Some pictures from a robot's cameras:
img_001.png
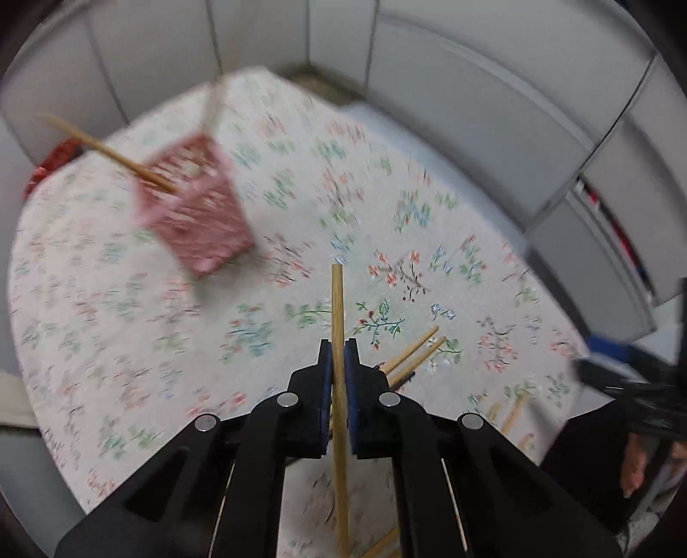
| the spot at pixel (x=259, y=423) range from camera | 6 cm. |
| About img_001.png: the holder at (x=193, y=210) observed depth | 15 cm. |
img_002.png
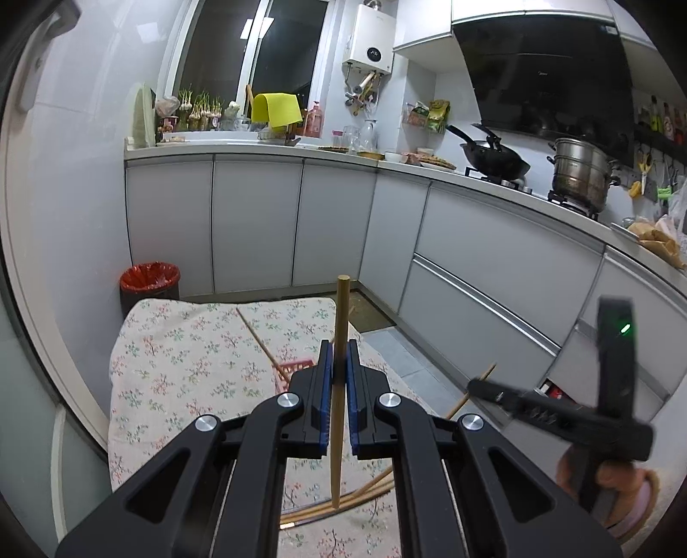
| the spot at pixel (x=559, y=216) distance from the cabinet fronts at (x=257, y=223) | 114 cm. |
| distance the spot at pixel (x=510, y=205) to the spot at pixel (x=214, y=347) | 92 cm. |
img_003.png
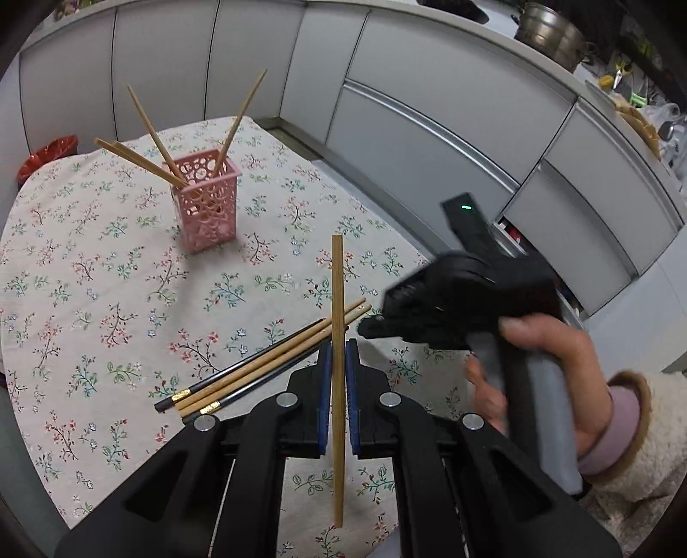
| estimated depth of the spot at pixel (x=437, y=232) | 83 cm. |
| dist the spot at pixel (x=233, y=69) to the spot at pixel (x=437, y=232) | 105 cm. |
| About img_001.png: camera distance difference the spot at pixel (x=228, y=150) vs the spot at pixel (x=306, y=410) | 21 cm. |
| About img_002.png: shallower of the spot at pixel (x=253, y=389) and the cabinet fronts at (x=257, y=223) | The spot at pixel (x=253, y=389). |
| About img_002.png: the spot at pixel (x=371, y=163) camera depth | 121 cm. |
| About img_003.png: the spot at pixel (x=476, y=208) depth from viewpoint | 16 cm. |
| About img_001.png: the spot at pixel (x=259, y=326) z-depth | 21 cm. |
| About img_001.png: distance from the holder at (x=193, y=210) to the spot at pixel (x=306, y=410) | 14 cm. |
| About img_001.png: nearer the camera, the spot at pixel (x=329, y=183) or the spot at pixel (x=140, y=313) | The spot at pixel (x=140, y=313). |
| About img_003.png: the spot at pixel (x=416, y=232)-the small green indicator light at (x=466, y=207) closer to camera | The small green indicator light at (x=466, y=207). |
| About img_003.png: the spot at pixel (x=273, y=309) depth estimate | 28 cm. |
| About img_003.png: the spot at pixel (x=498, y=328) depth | 12 cm. |
